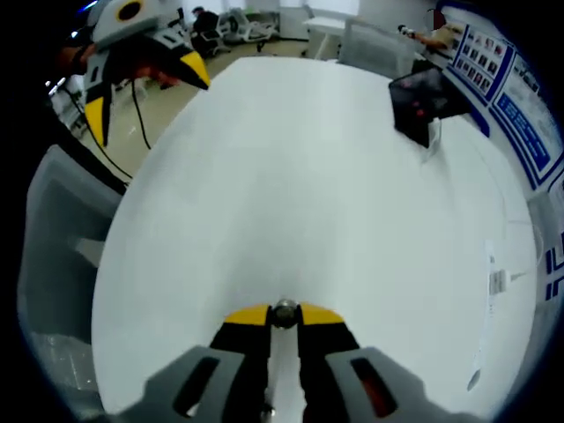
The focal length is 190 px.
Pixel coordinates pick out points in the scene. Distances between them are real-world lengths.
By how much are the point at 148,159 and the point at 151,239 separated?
13.5 cm

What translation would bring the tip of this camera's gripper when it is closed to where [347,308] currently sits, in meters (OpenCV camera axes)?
(0.052, 0.019, 0.019)

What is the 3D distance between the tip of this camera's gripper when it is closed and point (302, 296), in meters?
0.027

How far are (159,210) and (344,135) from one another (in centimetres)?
25.6

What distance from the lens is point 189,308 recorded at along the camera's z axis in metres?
0.142

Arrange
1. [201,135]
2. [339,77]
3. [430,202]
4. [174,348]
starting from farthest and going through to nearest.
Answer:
[339,77]
[201,135]
[430,202]
[174,348]

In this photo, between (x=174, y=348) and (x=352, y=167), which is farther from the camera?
(x=352, y=167)

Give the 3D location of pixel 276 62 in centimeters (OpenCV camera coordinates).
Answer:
(-2.2, -40.1, 34.9)

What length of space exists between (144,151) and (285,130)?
180.5 centimetres

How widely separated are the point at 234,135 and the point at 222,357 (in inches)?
9.59

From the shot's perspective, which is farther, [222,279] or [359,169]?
[359,169]

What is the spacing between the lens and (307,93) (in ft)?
0.896

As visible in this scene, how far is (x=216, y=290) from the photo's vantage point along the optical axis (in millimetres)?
150

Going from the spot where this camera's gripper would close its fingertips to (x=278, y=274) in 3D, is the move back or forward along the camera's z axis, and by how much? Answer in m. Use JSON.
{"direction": "forward", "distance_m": 0.032}

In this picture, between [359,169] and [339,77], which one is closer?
[359,169]

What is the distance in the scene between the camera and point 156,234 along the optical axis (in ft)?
0.556

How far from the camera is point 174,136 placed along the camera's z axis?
233 mm

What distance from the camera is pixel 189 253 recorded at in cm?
16.3

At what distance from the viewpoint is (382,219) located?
0.178 m

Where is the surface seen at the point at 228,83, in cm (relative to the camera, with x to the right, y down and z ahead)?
(-11.7, -28.3, 29.8)

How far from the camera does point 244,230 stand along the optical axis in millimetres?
173

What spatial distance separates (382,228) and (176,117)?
14.23 inches

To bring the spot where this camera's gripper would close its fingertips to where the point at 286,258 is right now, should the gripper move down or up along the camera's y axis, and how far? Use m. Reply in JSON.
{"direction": "up", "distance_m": 0.026}

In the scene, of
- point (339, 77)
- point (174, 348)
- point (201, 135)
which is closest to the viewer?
point (174, 348)

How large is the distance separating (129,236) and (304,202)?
214mm

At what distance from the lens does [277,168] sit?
0.663 feet

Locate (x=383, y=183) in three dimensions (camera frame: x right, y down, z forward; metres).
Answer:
(0.118, -0.042, 0.197)
